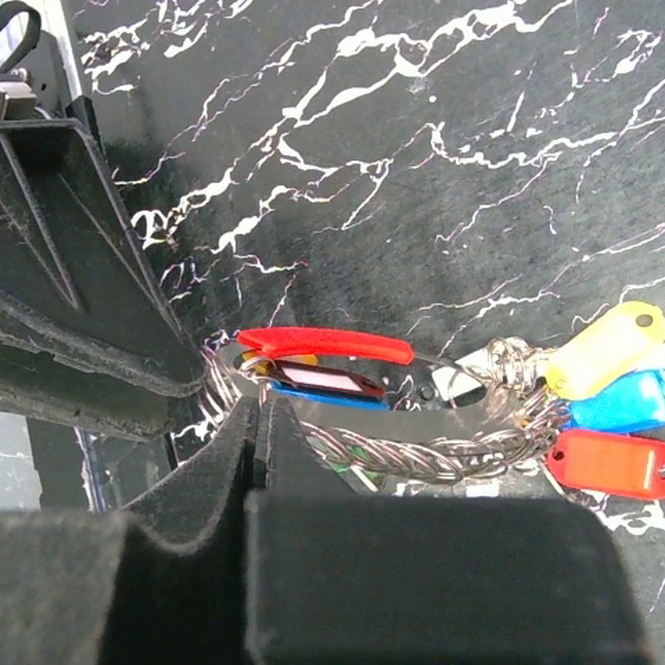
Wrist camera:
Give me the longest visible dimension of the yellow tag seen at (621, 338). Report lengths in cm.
5.0
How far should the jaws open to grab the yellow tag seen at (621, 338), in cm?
2.1
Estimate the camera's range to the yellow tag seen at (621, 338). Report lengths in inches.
8.8
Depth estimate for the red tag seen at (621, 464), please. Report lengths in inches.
8.5
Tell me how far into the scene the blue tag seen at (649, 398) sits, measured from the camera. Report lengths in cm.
21.3
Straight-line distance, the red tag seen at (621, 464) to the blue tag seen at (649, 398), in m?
0.026
